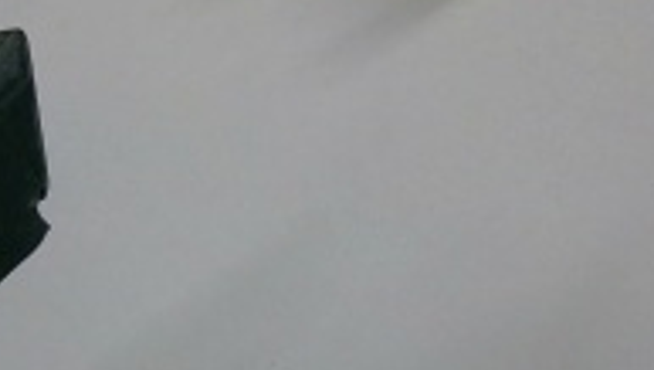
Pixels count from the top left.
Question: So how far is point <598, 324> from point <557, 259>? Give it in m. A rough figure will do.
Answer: 0.02

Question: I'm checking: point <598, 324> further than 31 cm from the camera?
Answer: no

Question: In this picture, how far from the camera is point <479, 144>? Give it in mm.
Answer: 225

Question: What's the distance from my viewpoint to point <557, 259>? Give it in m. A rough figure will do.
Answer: 0.19

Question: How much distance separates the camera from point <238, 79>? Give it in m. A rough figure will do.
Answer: 0.26

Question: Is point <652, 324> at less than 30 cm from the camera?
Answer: yes

